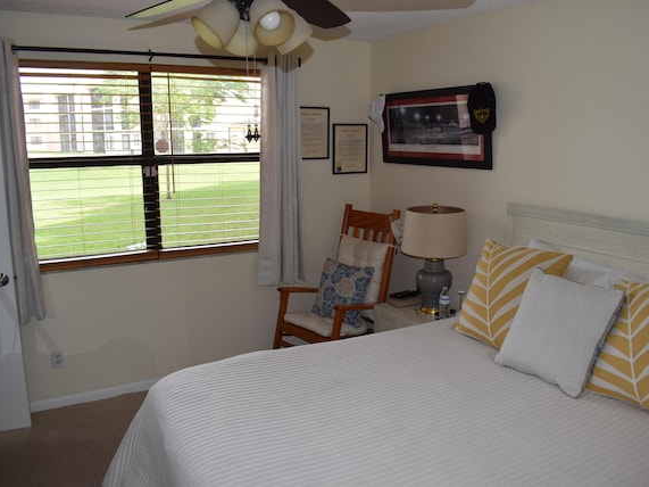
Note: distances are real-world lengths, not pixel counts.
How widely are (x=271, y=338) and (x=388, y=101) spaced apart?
193 cm

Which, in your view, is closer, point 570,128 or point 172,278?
point 570,128

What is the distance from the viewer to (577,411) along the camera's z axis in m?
2.13

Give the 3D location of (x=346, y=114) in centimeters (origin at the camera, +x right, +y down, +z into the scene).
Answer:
(16, -97, 442)

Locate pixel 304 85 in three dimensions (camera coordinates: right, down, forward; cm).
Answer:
(-15, -112, 420)

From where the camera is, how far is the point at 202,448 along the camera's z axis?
1918 millimetres

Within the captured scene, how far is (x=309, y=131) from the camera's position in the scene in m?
4.28

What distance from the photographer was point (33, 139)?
3.51m

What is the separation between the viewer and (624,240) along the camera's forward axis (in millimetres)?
2703

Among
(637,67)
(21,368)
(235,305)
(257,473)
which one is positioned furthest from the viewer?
(235,305)

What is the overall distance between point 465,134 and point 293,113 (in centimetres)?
121

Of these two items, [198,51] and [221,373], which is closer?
[221,373]

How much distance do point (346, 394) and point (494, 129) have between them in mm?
1889

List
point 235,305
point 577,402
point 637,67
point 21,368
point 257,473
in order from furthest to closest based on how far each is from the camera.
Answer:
point 235,305
point 21,368
point 637,67
point 577,402
point 257,473

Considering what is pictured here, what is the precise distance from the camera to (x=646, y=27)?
2.56 meters

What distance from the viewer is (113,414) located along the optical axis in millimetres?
3666

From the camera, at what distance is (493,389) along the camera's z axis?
90.8 inches

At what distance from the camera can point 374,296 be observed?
3.90 metres

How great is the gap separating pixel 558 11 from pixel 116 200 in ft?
9.12

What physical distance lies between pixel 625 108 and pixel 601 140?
18 cm

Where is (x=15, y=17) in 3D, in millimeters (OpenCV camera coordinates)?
(-1736, -1268, 3351)

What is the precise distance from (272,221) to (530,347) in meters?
2.17

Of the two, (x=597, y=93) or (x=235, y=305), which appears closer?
(x=597, y=93)
